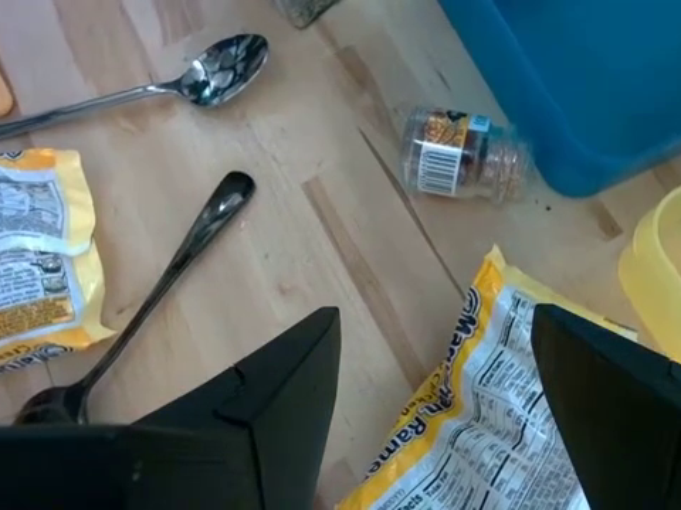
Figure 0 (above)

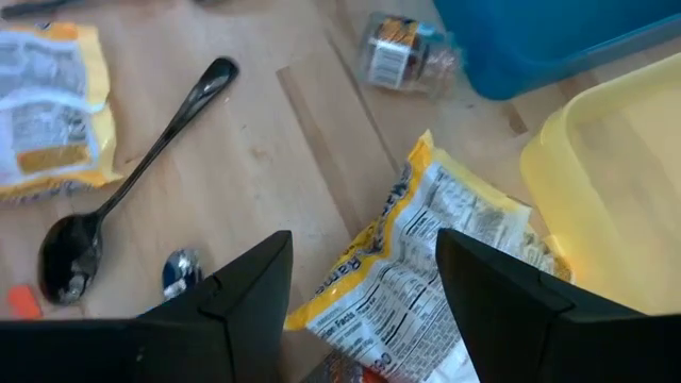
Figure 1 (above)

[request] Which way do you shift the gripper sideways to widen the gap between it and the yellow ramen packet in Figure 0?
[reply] left
